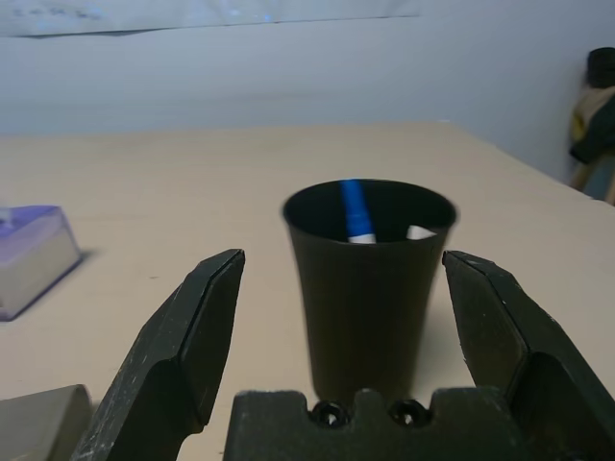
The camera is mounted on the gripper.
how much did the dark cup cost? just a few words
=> can't tell from a photo
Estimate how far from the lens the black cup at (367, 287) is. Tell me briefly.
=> Close to 16.2cm.
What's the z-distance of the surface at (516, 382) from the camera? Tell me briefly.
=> It's about 8.0cm away.
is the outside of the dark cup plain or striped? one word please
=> plain
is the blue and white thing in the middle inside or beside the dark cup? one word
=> inside
